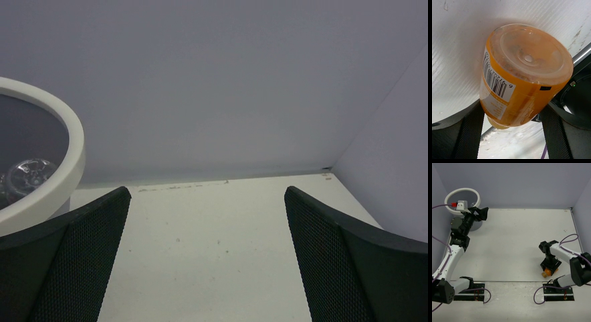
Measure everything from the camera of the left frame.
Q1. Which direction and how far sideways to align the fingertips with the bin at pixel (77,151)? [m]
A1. Left 0.134 m

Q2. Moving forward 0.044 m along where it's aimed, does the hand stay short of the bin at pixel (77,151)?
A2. Yes

